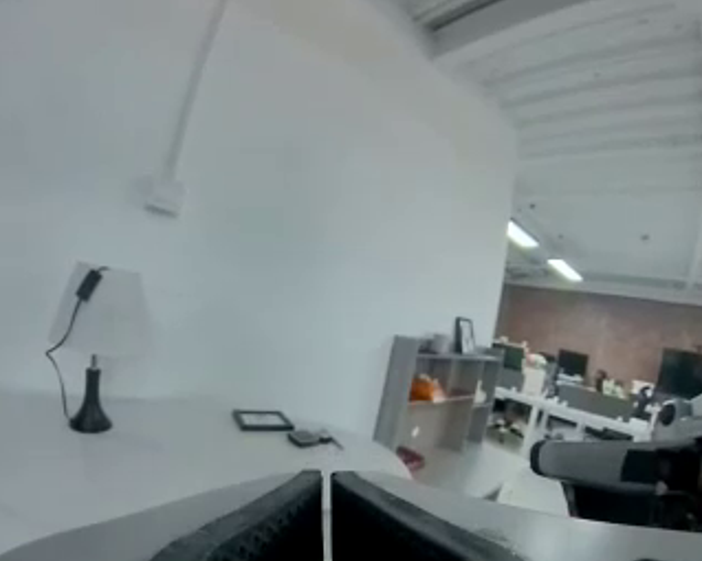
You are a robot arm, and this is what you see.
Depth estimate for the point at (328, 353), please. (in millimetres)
Roughly 1258 millimetres from the viewpoint.

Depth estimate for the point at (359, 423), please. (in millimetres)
Roughly 1387 millimetres from the viewpoint.

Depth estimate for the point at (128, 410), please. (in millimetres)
Roughly 730 millimetres from the viewpoint.

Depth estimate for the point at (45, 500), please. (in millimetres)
Roughly 325 millimetres from the viewpoint.

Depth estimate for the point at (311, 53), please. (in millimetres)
Roughly 1152 millimetres from the viewpoint.

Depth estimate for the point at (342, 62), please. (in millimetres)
Roughly 1246 millimetres from the viewpoint.

